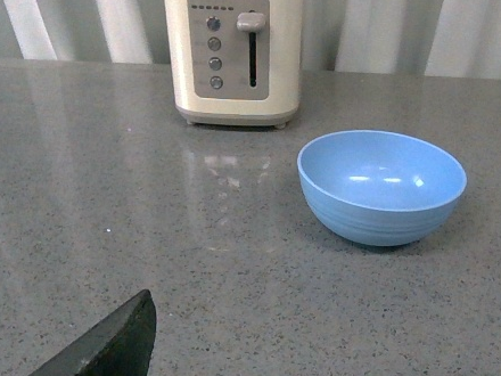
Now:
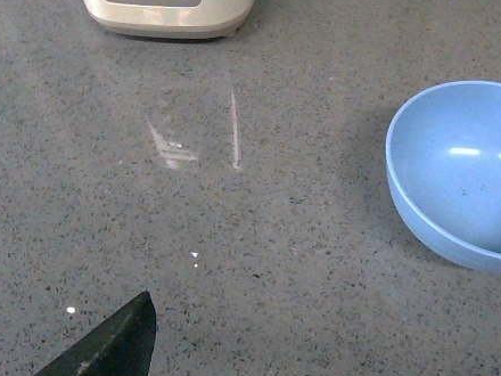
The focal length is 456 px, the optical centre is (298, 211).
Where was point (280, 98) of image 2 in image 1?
hidden
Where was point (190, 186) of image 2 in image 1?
[272, 204]
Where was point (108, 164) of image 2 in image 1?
[206, 193]
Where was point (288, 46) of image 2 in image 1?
[325, 133]
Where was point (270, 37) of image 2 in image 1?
[310, 129]
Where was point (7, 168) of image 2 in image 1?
[125, 195]
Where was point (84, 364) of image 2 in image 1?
on the gripper
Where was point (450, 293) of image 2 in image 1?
[484, 257]
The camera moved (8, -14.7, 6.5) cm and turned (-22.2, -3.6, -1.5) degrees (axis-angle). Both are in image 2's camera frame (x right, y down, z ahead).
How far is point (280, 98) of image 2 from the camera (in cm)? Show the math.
Match in image 1: hidden, so can't triangulate
Estimated depth ~ 37.3 cm
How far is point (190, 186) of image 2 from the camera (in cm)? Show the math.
Match in image 1: (272, 204)
Lens distortion: small
With the camera's turn undone = (272, 204) rotated by (22.2, 3.6, 1.5) degrees = (303, 16)
Disparity in y = 16 - 186 = -170 px
Pixels from centre = 16 - 211 = -195 px
Depth = (focal length * move down - pixels from centre * move ahead) / disparity = (456 * (-14.7) - (-195) * 6.5) / (-170) = (-6703.2 - (-1267.5)) / (-170) = -5435.7 / (-170) = 32.0 cm
